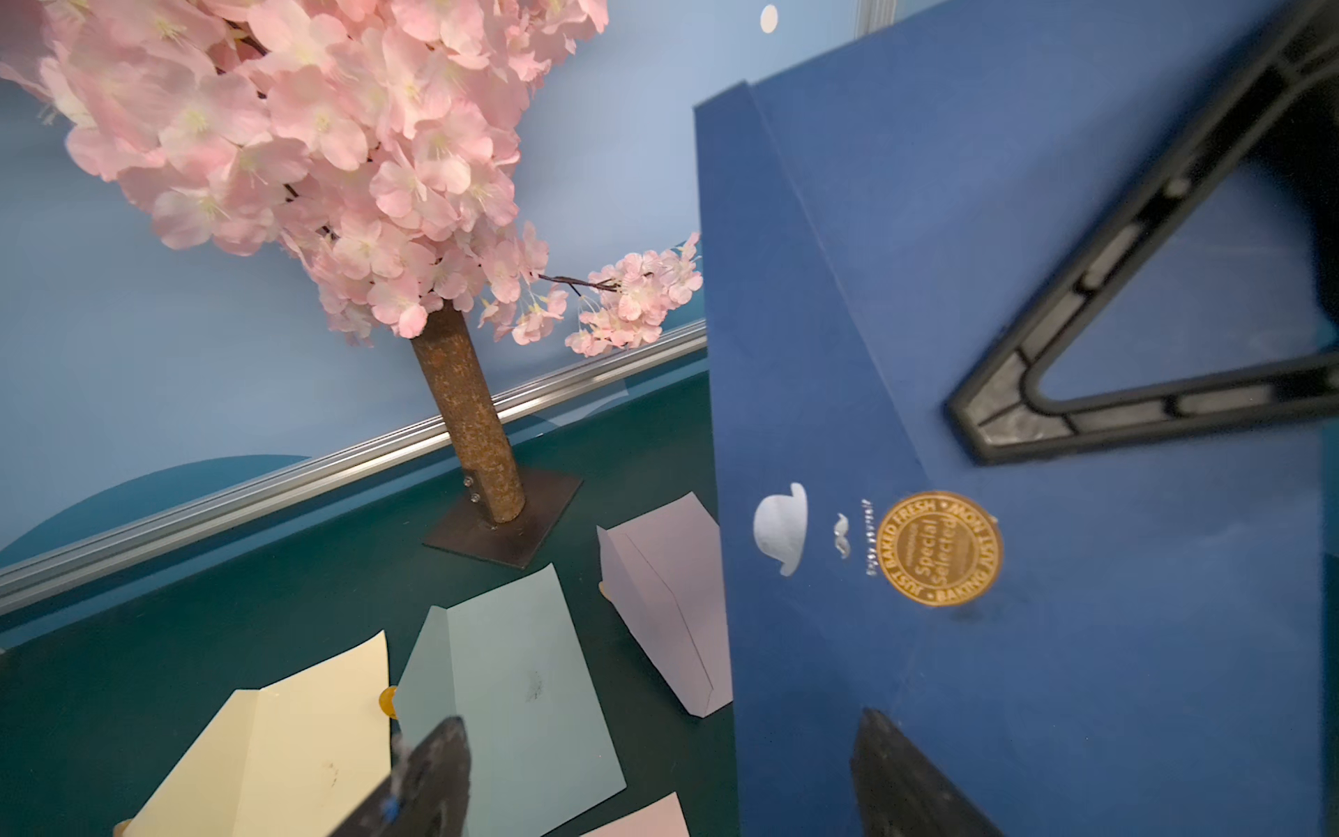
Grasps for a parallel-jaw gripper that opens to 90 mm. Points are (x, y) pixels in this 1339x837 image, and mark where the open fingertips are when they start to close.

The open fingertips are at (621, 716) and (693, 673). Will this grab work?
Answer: No

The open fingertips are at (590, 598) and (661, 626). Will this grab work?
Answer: No

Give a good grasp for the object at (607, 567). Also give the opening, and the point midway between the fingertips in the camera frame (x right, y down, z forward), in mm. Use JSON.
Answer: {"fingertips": [[600, 626], [649, 600]], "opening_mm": 48, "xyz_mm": [-31, 131, 417]}

